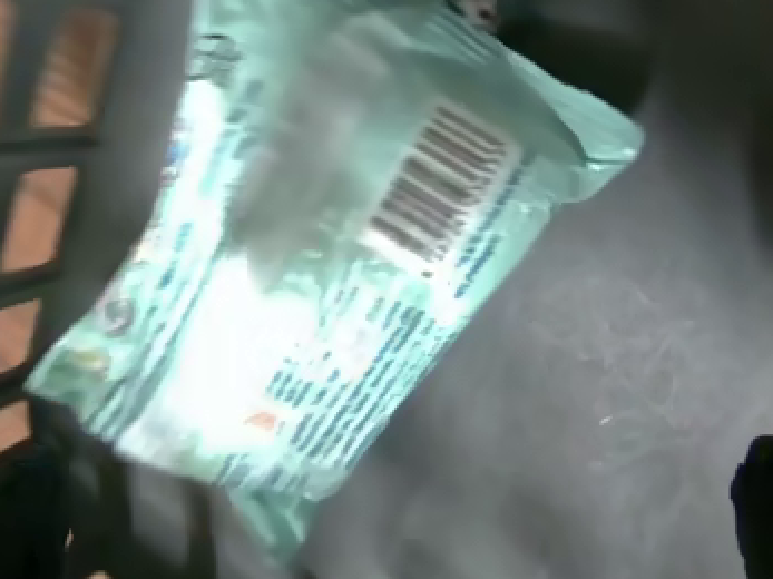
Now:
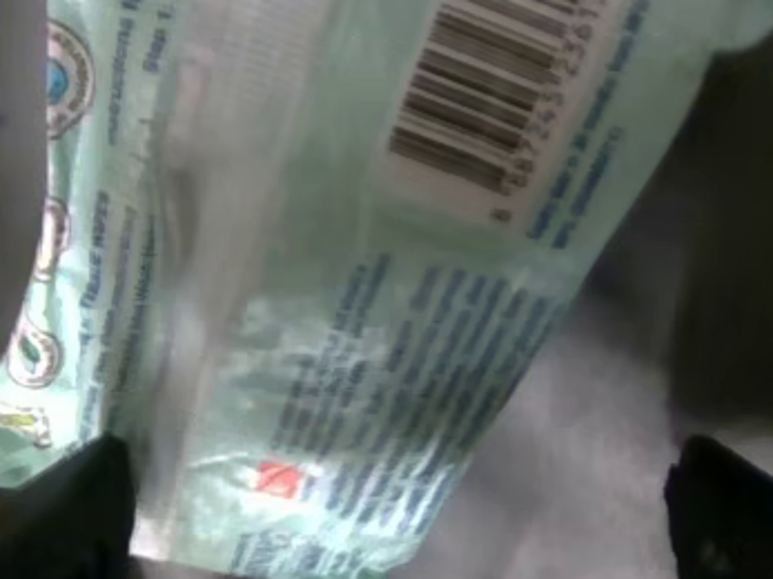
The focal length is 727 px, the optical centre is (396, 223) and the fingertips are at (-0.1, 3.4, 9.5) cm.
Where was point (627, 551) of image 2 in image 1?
[485, 515]
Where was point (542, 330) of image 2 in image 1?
[441, 346]
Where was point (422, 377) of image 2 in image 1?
[365, 364]
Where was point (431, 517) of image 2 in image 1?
[356, 458]
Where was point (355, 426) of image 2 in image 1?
[318, 389]
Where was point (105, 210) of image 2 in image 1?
[188, 233]
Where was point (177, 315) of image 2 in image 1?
[216, 303]
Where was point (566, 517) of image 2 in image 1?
[448, 485]
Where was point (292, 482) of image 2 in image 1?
[270, 421]
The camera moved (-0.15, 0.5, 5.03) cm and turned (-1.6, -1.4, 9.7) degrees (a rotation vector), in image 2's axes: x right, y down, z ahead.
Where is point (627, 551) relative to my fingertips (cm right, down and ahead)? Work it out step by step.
Same point in image 1: (485, 515)
Lens distortion: small
Corrected for the turn = (485, 515) rotated by (1.6, 1.4, -9.7) degrees = (548, 472)
Parallax in x = 548 - 627 = -79 px
Pixels from centre = 548 - 396 = 152 px
Depth = (focal length * move right - pixels from centre * move ahead) / parallax = (727 * (-0.15) - 152 * 5.03) / (-79) = (-109.05 - 764.56) / (-79) = -873.61 / (-79) = 11.1 cm
Right of the camera = (x - centre x) * depth / focal length = (627 - 396) * 11.1 / 727 = 3.5 cm
Down from the camera = (y - centre y) * depth / focal length = (551 - 223) * 11.1 / 727 = 5.0 cm
Offset = (right, down, depth) - fingertips = (3.5, 5.0, 11.1) - (-0.1, 3.4, 9.5) = (3.6, 1.6, 1.6) cm
Between the fingers? no
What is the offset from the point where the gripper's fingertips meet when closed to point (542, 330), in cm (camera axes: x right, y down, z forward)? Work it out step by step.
Same point in image 1: (441, 346)
Lens distortion: small
Corrected for the turn = (441, 346) rotated by (1.6, 1.4, -9.7) degrees = (477, 315)
Parallax in x = 477 - 542 = -65 px
Pixels from centre = 477 - 396 = 81 px
Depth = (focal length * move right - pixels from centre * move ahead) / parallax = (727 * (-0.15) - 81 * 5.03) / (-65) = (-109.05 - 407.43) / (-65) = -516.48 / (-65) = 7.9 cm
Right of the camera = (x - centre x) * depth / focal length = (542 - 396) * 7.9 / 727 = 1.6 cm
Down from the camera = (y - centre y) * depth / focal length = (330 - 223) * 7.9 / 727 = 1.2 cm
Offset = (right, down, depth) - fingertips = (1.6, 1.2, 7.9) - (-0.1, 3.4, 9.5) = (1.7, -2.2, -1.6) cm
Between the fingers? no
